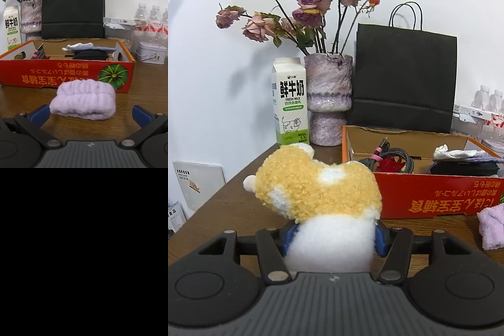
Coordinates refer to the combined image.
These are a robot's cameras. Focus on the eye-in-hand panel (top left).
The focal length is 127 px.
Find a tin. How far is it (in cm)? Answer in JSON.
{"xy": [151, 52], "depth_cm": 41.1}
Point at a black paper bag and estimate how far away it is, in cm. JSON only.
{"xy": [73, 7], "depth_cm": 41.9}
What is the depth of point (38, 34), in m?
0.50
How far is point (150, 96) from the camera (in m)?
0.25
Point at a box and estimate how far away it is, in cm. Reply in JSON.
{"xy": [64, 75], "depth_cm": 24.7}
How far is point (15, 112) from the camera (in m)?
0.19
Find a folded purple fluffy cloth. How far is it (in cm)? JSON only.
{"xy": [84, 100], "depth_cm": 17.4}
